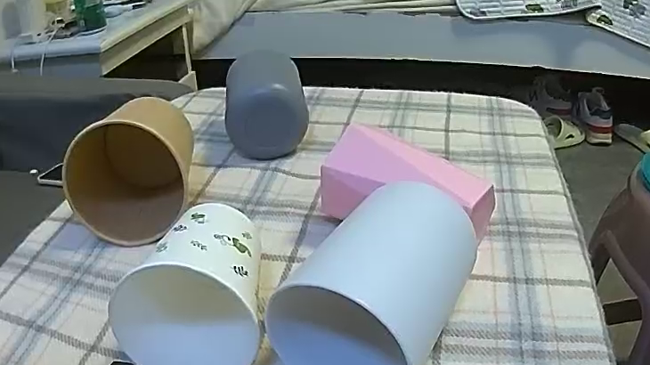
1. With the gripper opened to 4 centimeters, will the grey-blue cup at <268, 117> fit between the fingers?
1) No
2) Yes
1
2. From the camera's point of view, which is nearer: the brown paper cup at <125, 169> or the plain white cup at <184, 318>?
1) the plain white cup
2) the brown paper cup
1
